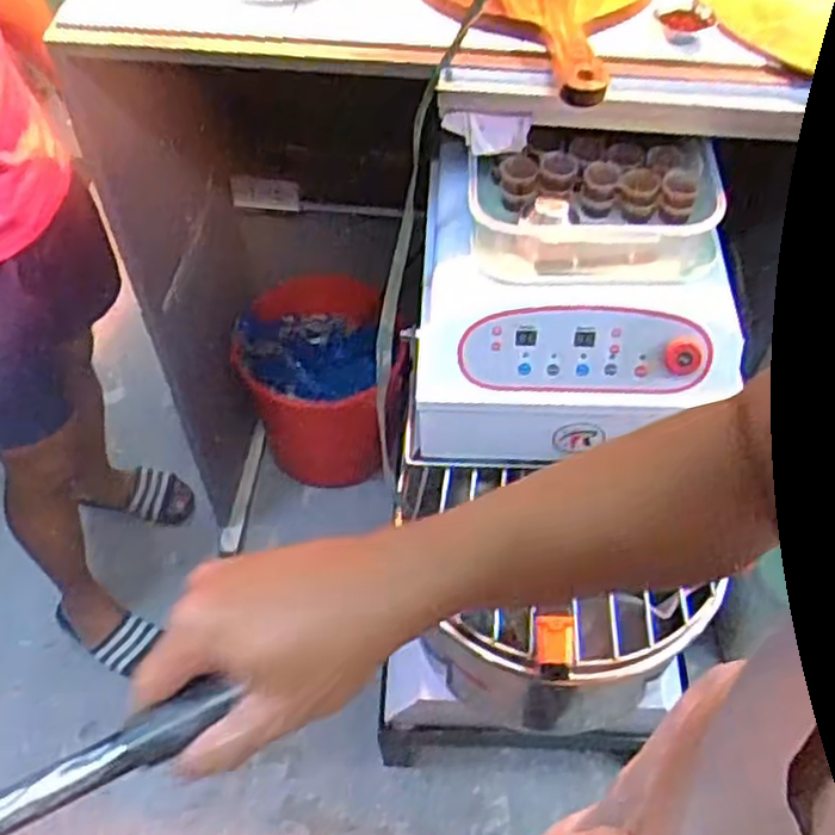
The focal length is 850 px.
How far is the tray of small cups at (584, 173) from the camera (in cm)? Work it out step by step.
Opposite edges: (476, 174), (722, 184)
Actual size ~ 27.5 cm
Size in pixels = sqrt((722 - 476)**2 + (184 - 174)**2) = 246 px
Distance = focal length * actual size / size in pixels = 850 * 27.5 / 246 = 95.0 cm
